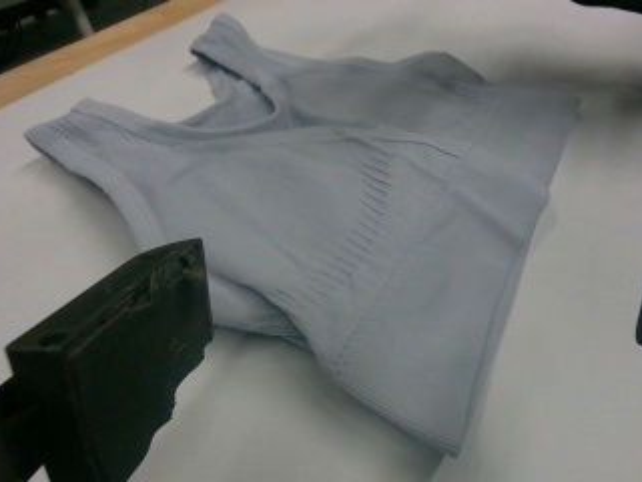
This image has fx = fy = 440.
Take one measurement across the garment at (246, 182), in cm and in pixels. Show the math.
Real span ≈ 30.8 cm
Opposite edges: (60, 117), (516, 277)
Apparent span = sqrt((516 - 60)^2 + (277 - 117)^2) = 483 px
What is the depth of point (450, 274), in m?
0.227
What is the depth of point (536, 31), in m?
0.460
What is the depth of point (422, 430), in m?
0.167
